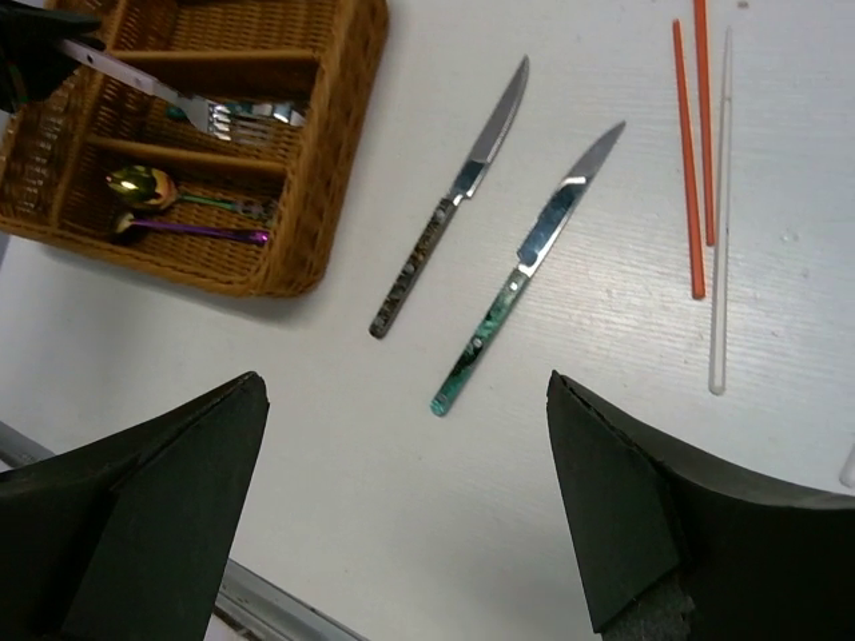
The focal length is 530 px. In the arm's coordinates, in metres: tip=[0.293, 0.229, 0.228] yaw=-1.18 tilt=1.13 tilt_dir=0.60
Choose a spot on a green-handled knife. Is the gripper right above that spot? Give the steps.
Green-handled knife: pixel (577, 180)
Spot straight below the gripper: (549, 413)
Error right in the picture ≈ 0.026 m
Error up in the picture ≈ 0.156 m
Picture right, in the arm's axes = (cos(yaw), sin(yaw)) = (cos(-1.18), sin(-1.18)) = (0.381, -0.925)
Picture up, in the arm's axes = (-sin(yaw), cos(yaw)) = (0.925, 0.381)
Move = error right * picture right + error up * picture up = 0.026 * (0.381, -0.925) + 0.156 * (0.925, 0.381) = (0.154, 0.035) m
Target = tip + move = (0.293, 0.229) + (0.154, 0.035) = (0.447, 0.264) m
Distance to move = sqrt(0.154^2 + 0.035^2) = 0.158 m
Lined up (within 0.02 m)? 0.158 >= 0.02, so no
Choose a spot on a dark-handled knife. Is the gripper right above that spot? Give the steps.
Dark-handled knife: pixel (490, 139)
Spot straight below the gripper: (549, 413)
Error right in the picture ≈ -0.033 m
Error up in the picture ≈ 0.198 m
Picture right, in the arm's axes = (cos(yaw), sin(yaw)) = (cos(-1.18), sin(-1.18)) = (0.381, -0.925)
Picture up, in the arm's axes = (-sin(yaw), cos(yaw)) = (0.925, 0.381)
Move = error right * picture right + error up * picture up = -0.033 * (0.381, -0.925) + 0.198 * (0.925, 0.381) = (0.171, 0.106) m
Target = tip + move = (0.293, 0.229) + (0.171, 0.106) = (0.464, 0.335) m
Distance to move = sqrt(0.171^2 + 0.106^2) = 0.201 m
Lined up (within 0.02 m)? 0.201 >= 0.02, so no
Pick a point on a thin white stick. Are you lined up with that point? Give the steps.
Thin white stick: pixel (726, 126)
Spot straight below the gripper: (549, 413)
Error right in the picture ≈ 0.118 m
Error up in the picture ≈ 0.175 m
Picture right, in the arm's axes = (cos(yaw), sin(yaw)) = (cos(-1.18), sin(-1.18)) = (0.381, -0.925)
Picture up, in the arm's axes = (-sin(yaw), cos(yaw)) = (0.925, 0.381)
Move = error right * picture right + error up * picture up = 0.118 * (0.381, -0.925) + 0.175 * (0.925, 0.381) = (0.207, -0.042) m
Target = tip + move = (0.293, 0.229) + (0.207, -0.042) = (0.500, 0.187) m
Distance to move = sqrt(0.207^2 + (-0.042)^2) = 0.211 m
Lined up (within 0.02 m)? 0.211 >= 0.02, so no
